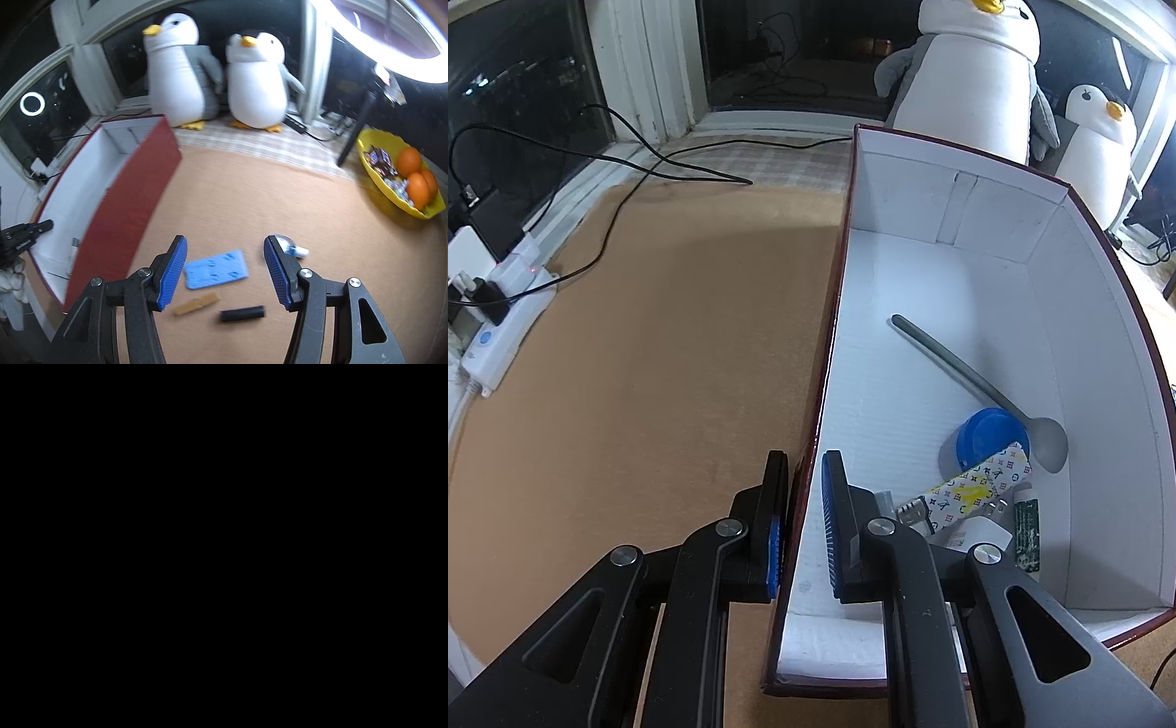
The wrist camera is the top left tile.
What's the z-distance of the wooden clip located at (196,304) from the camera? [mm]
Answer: approximately 176 mm
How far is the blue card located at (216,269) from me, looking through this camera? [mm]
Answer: approximately 204 mm
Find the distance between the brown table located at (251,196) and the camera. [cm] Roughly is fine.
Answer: approximately 26 cm
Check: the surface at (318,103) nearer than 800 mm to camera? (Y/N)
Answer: Y
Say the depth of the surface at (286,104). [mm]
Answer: approximately 294 mm
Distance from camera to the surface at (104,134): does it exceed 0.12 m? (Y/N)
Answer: Y
